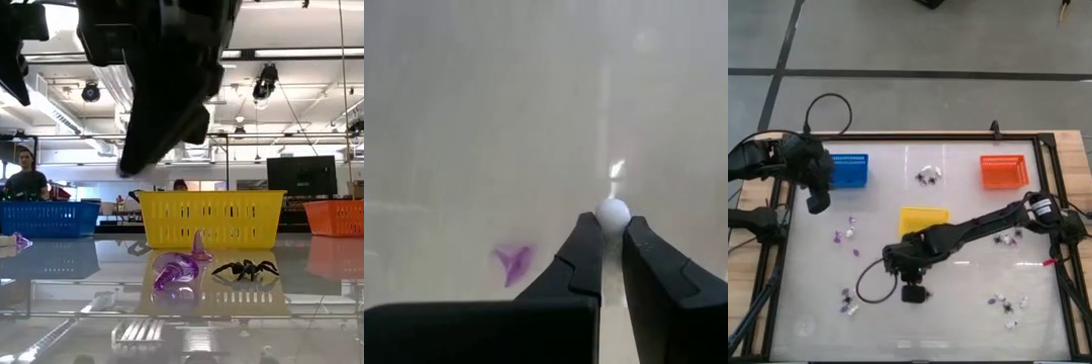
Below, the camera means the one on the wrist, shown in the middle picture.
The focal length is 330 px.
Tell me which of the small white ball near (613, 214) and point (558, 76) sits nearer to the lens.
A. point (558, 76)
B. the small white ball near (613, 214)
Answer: B.
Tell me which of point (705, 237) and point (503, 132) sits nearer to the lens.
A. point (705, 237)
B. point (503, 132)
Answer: A.
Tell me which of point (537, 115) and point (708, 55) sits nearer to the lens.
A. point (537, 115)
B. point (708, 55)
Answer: B.
